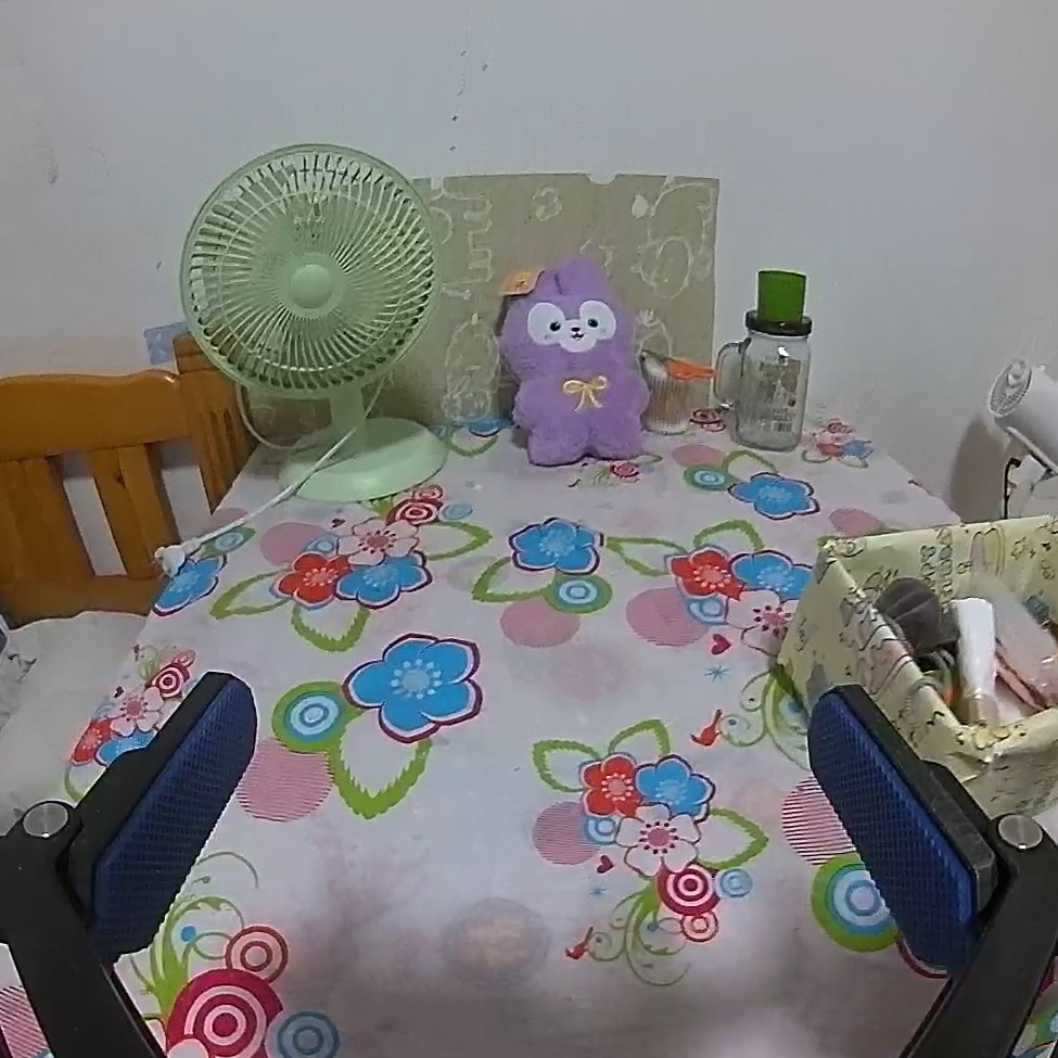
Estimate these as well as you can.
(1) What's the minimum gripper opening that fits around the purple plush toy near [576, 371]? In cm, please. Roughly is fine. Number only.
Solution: 13
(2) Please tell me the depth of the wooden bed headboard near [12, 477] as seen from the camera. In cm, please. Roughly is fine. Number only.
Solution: 71
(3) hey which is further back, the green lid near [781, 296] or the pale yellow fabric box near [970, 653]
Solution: green lid
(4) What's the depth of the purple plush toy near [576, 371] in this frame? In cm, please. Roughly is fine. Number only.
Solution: 65
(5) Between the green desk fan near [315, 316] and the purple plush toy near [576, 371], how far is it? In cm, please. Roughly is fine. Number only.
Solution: 27
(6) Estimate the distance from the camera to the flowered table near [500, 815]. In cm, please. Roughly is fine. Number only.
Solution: 31
